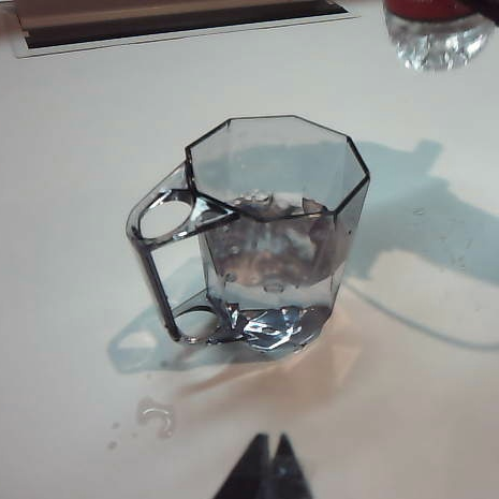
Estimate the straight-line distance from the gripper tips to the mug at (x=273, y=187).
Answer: 18.0 centimetres
